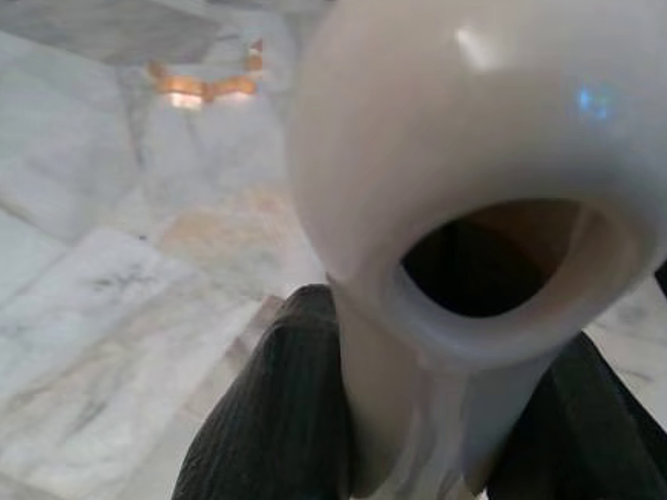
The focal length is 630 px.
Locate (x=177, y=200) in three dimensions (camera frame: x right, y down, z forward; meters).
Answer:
(-0.268, -0.085, 1.092)

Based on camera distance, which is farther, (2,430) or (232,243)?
(232,243)

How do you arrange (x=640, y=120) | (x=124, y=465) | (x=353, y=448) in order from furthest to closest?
(x=124, y=465)
(x=353, y=448)
(x=640, y=120)

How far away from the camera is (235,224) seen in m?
1.08

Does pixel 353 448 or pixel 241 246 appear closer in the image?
pixel 353 448

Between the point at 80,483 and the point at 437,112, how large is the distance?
0.84 m

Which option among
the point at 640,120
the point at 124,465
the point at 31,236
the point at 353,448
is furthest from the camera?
the point at 31,236

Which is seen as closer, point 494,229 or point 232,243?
point 494,229

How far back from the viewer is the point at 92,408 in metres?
0.83

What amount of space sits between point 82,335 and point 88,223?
0.691 ft

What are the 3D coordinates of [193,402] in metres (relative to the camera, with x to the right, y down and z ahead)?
(-0.192, 0.212, 0.863)

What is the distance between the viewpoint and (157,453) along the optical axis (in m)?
0.81

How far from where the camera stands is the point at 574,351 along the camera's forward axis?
0.07 meters

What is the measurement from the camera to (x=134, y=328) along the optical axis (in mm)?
918

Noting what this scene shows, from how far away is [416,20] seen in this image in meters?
0.06

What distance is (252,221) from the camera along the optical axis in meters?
1.09

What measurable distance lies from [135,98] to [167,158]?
0.586 ft

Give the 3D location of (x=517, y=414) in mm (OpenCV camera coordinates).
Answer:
(20, 18, 66)

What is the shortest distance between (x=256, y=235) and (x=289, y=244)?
5.7 centimetres

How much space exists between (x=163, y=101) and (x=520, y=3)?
4.201 feet

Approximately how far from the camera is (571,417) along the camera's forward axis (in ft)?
0.20

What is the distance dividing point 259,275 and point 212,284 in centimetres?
7.8

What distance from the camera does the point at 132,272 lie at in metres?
0.98
